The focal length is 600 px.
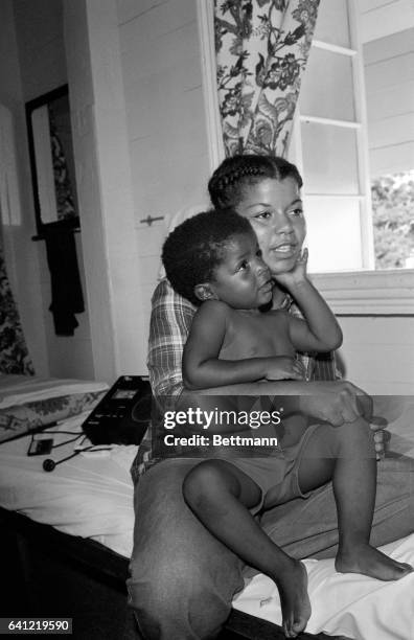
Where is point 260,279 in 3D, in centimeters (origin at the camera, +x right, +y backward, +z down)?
(10, -114, -8)

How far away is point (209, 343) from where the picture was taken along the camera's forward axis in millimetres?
1058

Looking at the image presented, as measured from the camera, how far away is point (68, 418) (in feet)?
7.65

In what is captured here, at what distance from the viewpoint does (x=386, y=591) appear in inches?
34.4

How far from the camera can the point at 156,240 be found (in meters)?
2.72

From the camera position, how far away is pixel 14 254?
3.72 m

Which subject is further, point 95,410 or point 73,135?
point 73,135

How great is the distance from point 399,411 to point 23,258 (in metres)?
3.02

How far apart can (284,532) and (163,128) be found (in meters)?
2.00

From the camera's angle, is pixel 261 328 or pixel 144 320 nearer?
pixel 261 328

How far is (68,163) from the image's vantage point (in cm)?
328

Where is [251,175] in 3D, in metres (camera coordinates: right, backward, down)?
(0.09, -1.19, -0.29)

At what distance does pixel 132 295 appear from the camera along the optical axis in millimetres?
2822

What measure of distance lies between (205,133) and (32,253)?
164 cm

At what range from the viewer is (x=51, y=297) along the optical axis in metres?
3.54

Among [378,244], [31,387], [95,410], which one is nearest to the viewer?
[95,410]

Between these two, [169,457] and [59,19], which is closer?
[169,457]

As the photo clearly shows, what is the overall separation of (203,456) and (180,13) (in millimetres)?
2047

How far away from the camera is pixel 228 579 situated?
3.20ft

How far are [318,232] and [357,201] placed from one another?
0.80ft

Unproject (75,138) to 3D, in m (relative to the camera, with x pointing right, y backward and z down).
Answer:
(-0.62, -2.84, -0.86)

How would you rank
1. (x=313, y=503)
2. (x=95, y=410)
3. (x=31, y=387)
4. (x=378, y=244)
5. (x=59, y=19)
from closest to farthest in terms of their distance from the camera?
(x=313, y=503) < (x=95, y=410) < (x=31, y=387) < (x=59, y=19) < (x=378, y=244)

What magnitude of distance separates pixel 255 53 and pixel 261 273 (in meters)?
1.13
